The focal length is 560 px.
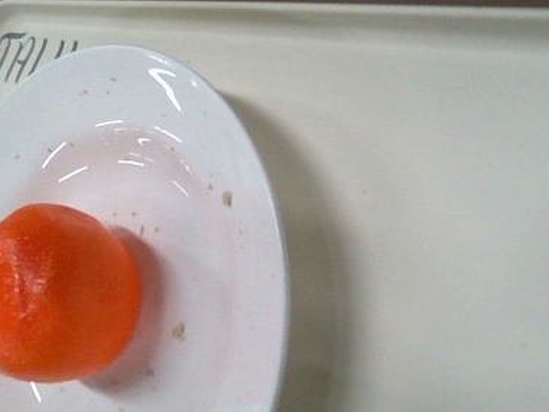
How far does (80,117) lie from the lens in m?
0.258

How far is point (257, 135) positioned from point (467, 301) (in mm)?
107

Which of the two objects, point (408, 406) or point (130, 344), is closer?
point (408, 406)

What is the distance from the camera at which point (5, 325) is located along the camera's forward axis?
0.201 meters

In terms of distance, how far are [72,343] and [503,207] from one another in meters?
0.159

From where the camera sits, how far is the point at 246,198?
191mm

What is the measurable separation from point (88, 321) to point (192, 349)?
4.4 cm

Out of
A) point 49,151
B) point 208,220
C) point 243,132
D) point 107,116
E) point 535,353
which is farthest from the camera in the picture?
point 49,151

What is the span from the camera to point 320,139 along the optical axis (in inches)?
8.61

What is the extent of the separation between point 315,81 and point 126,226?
107 mm

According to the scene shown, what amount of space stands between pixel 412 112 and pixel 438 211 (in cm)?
3.8

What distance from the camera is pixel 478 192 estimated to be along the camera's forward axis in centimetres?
18.3

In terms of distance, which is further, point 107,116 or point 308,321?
point 107,116

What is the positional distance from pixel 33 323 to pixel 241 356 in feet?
0.261

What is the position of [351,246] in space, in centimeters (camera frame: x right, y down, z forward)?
(2.8, 1.5, 20.3)

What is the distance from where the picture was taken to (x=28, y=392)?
0.271 metres

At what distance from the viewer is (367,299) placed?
0.196 meters

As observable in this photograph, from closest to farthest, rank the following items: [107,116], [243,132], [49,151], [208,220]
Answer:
1. [243,132]
2. [208,220]
3. [107,116]
4. [49,151]

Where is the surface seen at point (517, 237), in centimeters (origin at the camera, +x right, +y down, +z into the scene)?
(7.5, 1.0, 17.4)

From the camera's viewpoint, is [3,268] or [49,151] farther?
[49,151]

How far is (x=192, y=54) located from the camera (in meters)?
0.264

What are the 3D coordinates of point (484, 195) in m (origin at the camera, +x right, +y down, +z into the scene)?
(0.068, -0.003, 0.182)

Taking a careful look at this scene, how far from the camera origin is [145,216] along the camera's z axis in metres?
0.251
